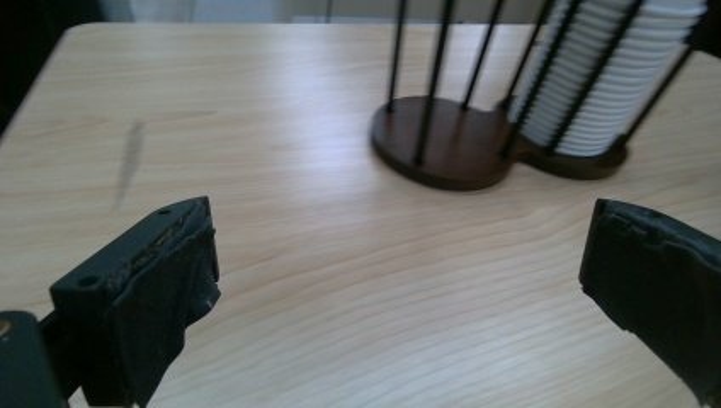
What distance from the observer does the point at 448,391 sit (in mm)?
148

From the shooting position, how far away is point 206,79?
1.035 feet

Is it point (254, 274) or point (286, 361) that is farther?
point (254, 274)

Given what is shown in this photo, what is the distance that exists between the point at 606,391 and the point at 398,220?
124mm

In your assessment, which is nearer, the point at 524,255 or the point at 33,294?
the point at 33,294

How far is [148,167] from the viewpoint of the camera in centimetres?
22.6

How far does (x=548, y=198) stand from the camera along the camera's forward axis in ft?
0.810

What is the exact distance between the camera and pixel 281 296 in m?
0.172

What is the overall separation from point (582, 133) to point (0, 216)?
347mm

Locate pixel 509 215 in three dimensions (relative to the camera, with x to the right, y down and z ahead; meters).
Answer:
(0.093, 0.007, 0.230)

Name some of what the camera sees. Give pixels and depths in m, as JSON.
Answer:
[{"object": "holder", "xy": [459, 143], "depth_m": 0.262}]

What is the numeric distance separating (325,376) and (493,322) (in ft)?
0.271

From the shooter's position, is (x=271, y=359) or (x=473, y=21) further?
(x=473, y=21)

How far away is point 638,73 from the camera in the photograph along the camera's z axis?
22.4cm

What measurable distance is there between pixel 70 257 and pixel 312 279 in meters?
0.115

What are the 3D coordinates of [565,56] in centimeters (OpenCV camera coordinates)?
(13.1, -9.4, 23.5)

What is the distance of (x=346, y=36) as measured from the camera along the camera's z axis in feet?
1.397

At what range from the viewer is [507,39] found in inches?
18.90
